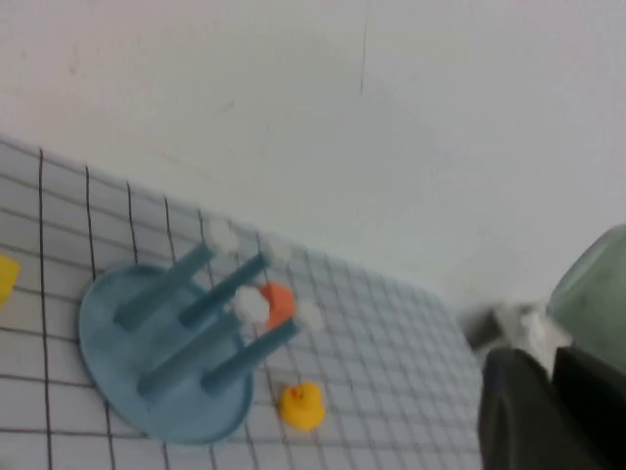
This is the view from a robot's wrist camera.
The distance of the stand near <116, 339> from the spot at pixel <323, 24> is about 0.37 metres.
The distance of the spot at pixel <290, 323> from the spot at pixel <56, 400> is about 0.20 metres.
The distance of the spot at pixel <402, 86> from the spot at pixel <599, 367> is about 0.62 metres.
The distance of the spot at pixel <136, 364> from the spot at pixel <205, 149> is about 0.26 metres.
